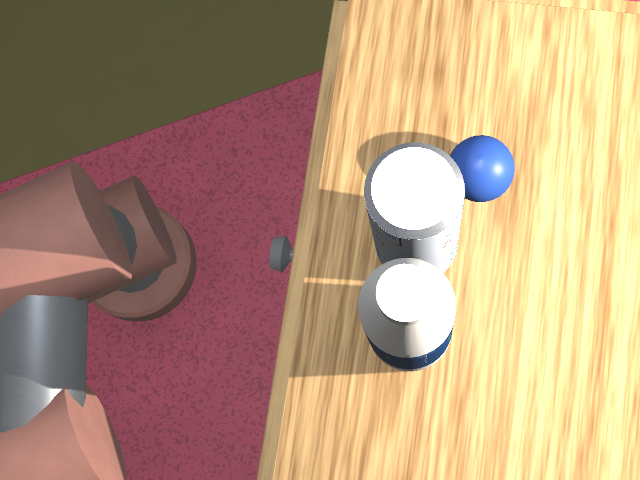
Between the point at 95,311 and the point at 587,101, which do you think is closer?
the point at 587,101

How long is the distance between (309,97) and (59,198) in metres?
0.452

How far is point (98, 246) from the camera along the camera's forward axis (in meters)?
0.638

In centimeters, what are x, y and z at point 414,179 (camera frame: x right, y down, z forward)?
(5.0, -3.2, 51.7)

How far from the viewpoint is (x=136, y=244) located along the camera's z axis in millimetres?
869

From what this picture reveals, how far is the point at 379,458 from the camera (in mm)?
618

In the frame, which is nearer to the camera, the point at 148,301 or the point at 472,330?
the point at 472,330

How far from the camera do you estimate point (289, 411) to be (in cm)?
63.0

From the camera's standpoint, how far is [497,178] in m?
0.612

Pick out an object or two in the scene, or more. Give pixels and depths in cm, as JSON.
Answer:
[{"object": "ball", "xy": [484, 167], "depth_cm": 60.9}, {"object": "bottle", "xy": [407, 313], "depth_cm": 49.7}]

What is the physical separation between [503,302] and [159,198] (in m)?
0.503

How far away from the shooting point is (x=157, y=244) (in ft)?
2.872

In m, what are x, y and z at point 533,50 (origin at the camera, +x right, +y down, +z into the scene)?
(0.145, -0.128, 0.667)

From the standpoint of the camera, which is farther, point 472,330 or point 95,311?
point 95,311

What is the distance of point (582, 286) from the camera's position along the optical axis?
628 millimetres

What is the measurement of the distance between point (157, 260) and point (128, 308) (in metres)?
0.111

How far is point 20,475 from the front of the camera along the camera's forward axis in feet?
2.081

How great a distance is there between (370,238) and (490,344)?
0.340 ft
